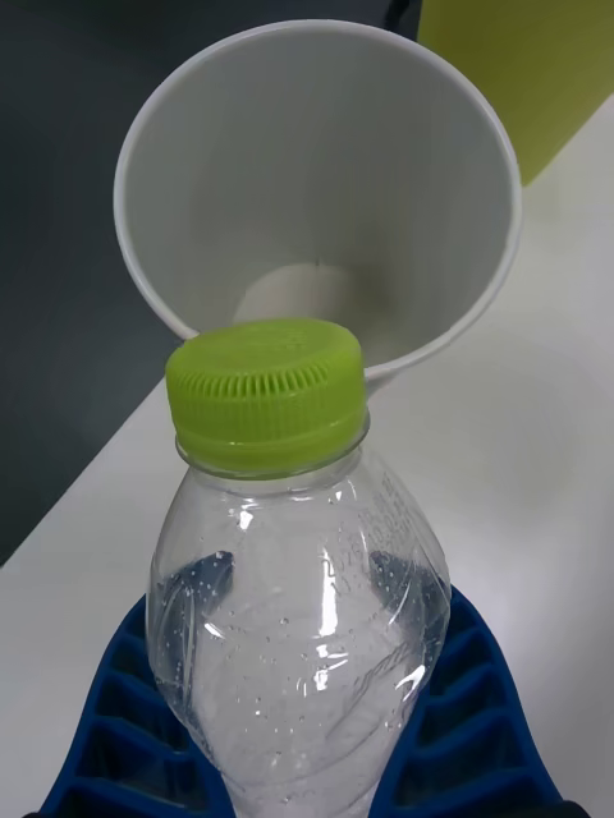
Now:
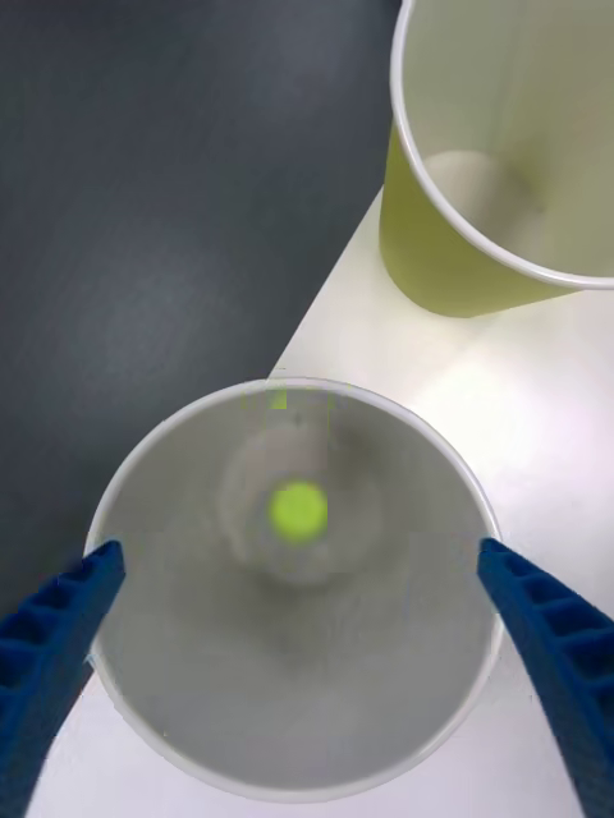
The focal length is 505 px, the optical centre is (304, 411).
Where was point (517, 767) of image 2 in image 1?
[518, 651]
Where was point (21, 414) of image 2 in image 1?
[56, 246]
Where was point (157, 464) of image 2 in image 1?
[202, 121]
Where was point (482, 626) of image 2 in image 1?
[495, 255]
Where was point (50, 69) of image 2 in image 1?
out of view
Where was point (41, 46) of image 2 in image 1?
out of view
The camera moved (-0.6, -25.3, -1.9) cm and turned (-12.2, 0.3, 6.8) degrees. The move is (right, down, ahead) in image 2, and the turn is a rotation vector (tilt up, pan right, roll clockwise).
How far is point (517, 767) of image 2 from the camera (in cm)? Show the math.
Same point in image 1: (518, 651)
Lens distortion: small
With the camera's turn undone = (518, 651) rotated by (12.2, -0.3, -6.8) degrees = (520, 505)
Parallax in y = 505 - 767 = -262 px
Pixels from centre = 505 - 411 = 94 px
Depth = (focal length * move down - pixels from centre * move ahead) / parallax = (505 * (-25.3) - 94 * (-1.9)) / (-262) = (-12776.5 - (-178.6)) / (-262) = -12597.9 / (-262) = 48.1 cm
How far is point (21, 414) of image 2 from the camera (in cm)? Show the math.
Same point in image 1: (56, 246)
Lens distortion: small
With the camera's turn undone = (56, 246) rotated by (12.2, -0.3, -6.8) degrees = (3, 151)
Parallax in y = 151 - 414 = -263 px
Pixels from centre = 151 - 411 = -260 px
Depth = (focal length * move down - pixels from centre * move ahead) / parallax = (505 * (-25.3) - (-260) * (-1.9)) / (-263) = (-12776.5 - 494) / (-263) = -13270.5 / (-263) = 50.5 cm
